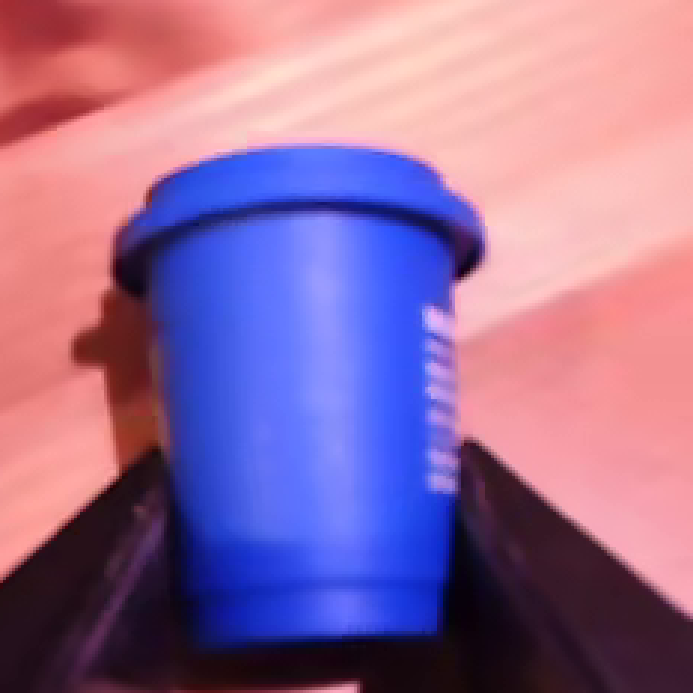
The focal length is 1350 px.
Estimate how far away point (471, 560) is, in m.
0.111
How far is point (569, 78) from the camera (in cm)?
16.8
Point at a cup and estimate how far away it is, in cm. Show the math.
Location: (295, 269)
Edge pixels: (290, 146), (322, 639)
Span in pixels = sqrt((322 - 290)^2 + (639 - 146)^2) = 494 px
Real span ≈ 4.1 cm
Depth = focal length * real span / span in pixels = 1350 * 4.1 / 494 = 11.2 cm
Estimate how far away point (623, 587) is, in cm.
9.9
